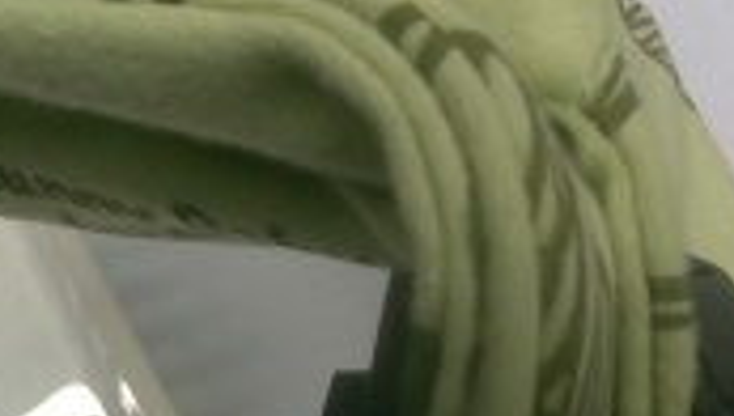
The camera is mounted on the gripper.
pixel <2, 231> camera depth - 275mm
pixel <10, 354> to pixel <350, 269> straight line - 101mm
pixel <434, 299> camera depth - 69mm
